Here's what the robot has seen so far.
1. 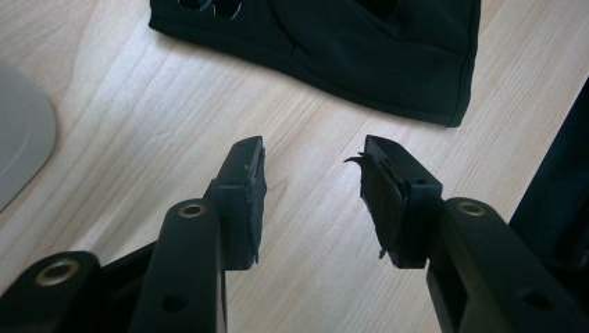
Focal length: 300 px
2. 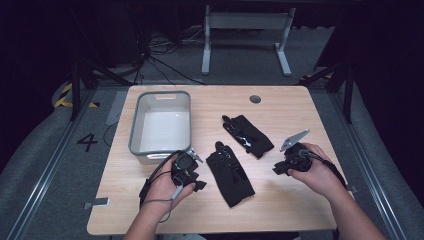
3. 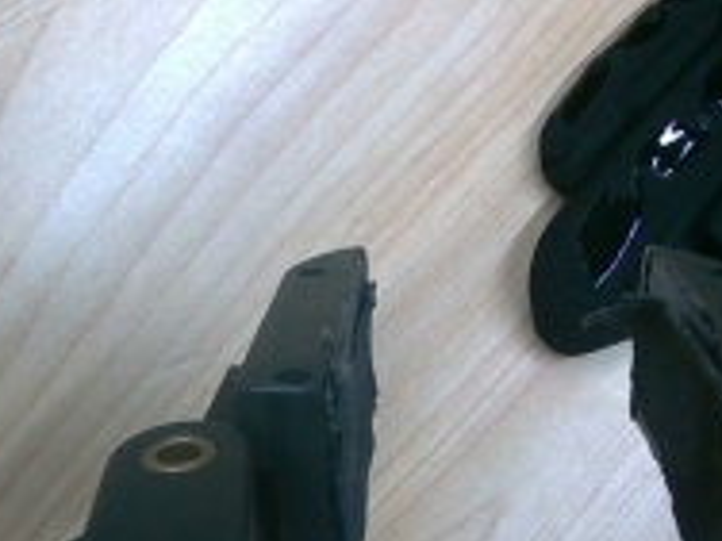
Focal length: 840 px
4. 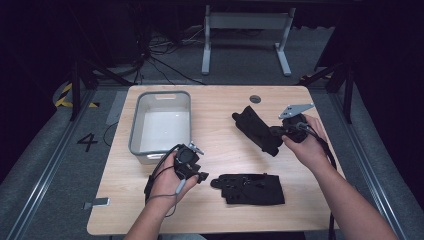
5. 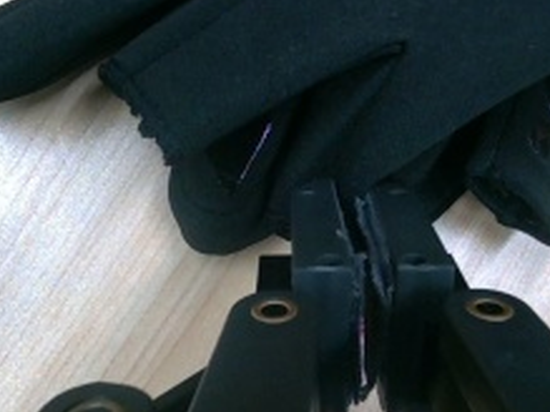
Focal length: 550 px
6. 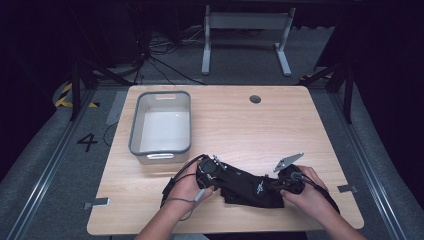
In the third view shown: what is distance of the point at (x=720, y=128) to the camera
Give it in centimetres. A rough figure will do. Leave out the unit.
17
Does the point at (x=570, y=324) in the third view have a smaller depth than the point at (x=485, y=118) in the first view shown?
Yes.
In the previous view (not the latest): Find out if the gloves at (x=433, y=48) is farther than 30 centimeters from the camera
No.
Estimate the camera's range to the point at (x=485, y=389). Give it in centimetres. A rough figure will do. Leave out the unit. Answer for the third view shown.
17
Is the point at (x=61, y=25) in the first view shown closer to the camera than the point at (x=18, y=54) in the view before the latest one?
No.
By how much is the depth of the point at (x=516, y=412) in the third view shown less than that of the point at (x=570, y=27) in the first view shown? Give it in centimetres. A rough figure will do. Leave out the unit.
5
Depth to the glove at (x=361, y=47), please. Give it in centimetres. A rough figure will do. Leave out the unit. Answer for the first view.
16
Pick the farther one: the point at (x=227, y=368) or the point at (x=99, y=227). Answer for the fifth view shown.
point at (x=99, y=227)
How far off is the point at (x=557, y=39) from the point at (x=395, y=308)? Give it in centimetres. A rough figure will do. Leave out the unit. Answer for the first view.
22
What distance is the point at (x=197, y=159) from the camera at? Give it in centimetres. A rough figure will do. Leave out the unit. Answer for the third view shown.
18
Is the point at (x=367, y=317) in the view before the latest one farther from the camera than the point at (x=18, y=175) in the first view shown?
No.
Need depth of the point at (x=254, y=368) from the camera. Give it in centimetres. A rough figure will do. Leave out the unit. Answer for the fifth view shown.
6
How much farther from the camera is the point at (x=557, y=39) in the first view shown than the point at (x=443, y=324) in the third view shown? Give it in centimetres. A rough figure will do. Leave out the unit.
4
